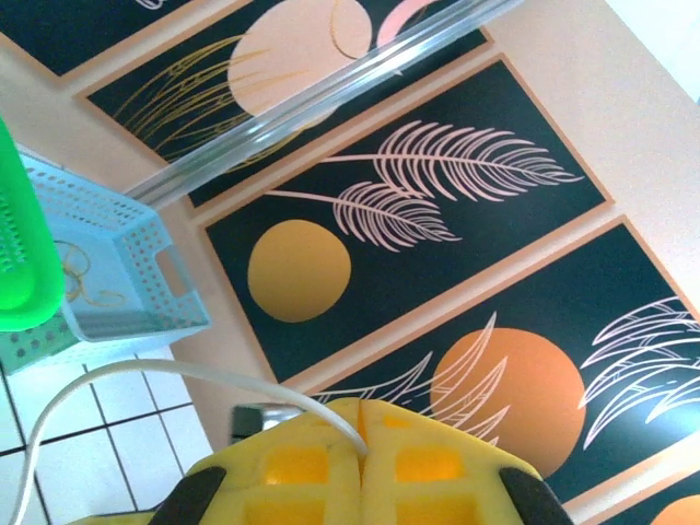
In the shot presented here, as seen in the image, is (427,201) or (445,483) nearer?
(445,483)

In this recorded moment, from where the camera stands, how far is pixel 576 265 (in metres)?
0.677

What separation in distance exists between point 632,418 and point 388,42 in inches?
28.23

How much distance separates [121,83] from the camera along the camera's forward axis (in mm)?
570

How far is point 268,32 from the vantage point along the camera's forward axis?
2.011 feet

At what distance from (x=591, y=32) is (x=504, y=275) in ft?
1.506

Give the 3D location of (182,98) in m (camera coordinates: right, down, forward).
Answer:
(-0.249, -0.249, 0.646)

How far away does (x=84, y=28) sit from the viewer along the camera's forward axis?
483 millimetres

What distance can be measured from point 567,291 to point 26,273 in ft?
2.250

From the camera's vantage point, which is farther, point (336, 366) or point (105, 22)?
point (336, 366)

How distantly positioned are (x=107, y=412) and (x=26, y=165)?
10.71 inches

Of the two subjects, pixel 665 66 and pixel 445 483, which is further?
pixel 665 66

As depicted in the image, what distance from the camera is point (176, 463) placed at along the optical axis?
1.758 feet

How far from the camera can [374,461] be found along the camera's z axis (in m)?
0.066

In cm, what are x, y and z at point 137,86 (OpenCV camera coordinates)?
(-28.8, -24.4, 58.7)

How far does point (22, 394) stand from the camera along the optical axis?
0.383 metres

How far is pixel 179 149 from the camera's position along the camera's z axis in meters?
0.743
